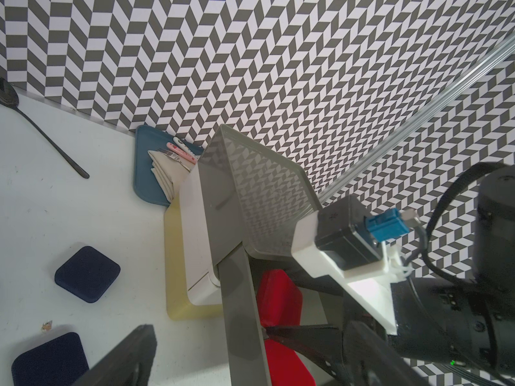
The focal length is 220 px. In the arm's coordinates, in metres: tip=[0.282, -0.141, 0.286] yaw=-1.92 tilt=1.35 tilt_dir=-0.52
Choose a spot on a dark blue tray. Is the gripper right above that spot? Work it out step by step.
Dark blue tray: at (143, 160)
Spot straight below the gripper: below the picture
Gap right in the picture: about -0.079 m
Gap up in the picture: about 0.364 m
Picture right, in the arm's axes = (cos(yaw), sin(yaw)) = (cos(-1.92), sin(-1.92)) = (-0.342, -0.940)
Picture up, in the arm's axes = (-sin(yaw), cos(yaw)) = (0.940, -0.342)
Move = gap right * picture right + gap up * picture up = -0.079 * (-0.342, -0.940) + 0.364 * (0.940, -0.342) = (0.369, -0.050) m
Goal = tip + move = (0.282, -0.141) + (0.369, -0.050) = (0.651, -0.191) m
Distance to move = sqrt(0.369^2 + (-0.050)^2) = 0.372 m
Lined up (within 0.02 m)? 0.372 >= 0.02, so no
